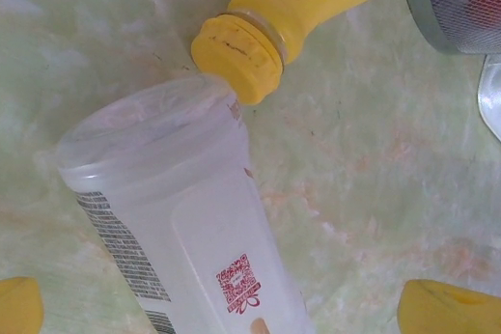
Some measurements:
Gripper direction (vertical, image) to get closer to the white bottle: up.
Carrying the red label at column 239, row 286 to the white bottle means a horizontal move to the left in the frame.
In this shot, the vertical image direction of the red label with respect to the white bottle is down.
